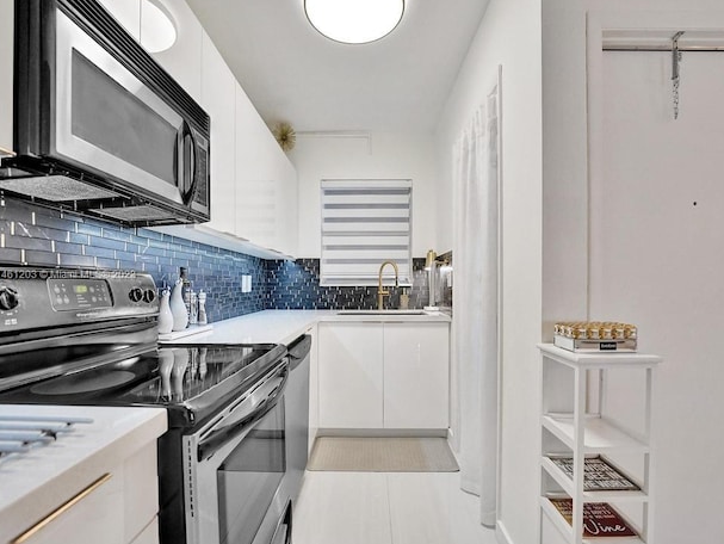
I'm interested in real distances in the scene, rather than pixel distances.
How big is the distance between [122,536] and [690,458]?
179 cm

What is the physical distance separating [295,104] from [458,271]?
1784 millimetres

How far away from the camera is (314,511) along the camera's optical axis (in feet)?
7.29

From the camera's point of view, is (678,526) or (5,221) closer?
(5,221)

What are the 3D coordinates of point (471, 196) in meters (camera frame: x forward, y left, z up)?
(2.48, -0.61, 0.42)

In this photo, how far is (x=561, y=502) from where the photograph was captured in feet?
4.68

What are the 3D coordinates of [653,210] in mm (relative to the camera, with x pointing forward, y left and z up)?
(1563, -1024, 216)

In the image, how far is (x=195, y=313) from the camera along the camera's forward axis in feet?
7.59

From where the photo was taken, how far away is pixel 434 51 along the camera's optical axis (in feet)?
8.58

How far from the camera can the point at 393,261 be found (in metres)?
3.98

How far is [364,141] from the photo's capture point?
395cm

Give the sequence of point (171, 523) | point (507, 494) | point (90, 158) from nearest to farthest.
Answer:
1. point (171, 523)
2. point (90, 158)
3. point (507, 494)

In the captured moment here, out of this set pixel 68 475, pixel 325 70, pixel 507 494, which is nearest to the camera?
pixel 68 475

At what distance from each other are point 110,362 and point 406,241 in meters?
2.96

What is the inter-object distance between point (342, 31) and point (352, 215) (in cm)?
199

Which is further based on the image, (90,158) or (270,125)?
(270,125)

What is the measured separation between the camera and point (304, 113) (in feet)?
11.7

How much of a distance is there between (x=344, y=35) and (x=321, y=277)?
222cm

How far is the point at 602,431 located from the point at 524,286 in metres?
0.56

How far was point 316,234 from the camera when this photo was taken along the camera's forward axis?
400 cm

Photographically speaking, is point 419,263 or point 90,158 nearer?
point 90,158

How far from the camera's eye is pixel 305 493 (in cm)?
241

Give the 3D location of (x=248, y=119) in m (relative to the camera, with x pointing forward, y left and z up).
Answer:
(2.40, 0.61, 0.82)
